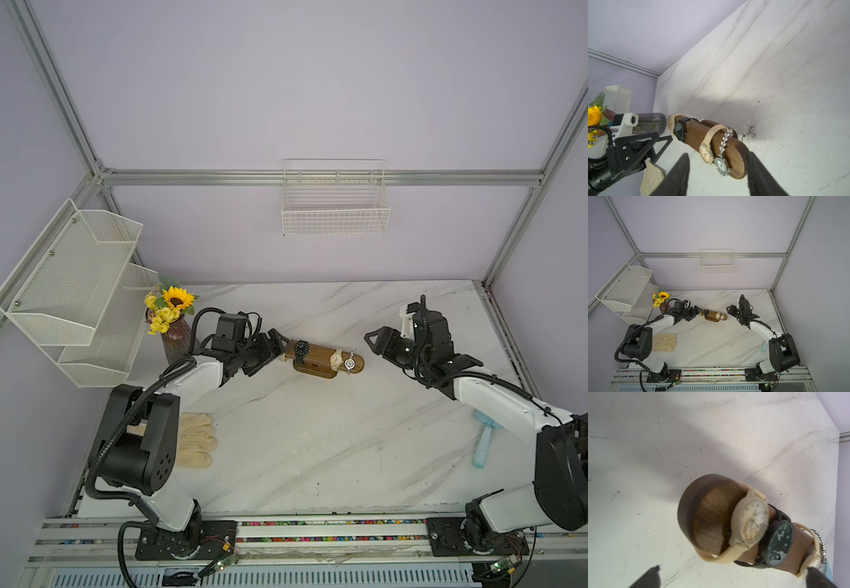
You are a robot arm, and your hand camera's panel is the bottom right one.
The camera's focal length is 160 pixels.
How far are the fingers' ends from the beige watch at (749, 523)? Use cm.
3.1 cm.
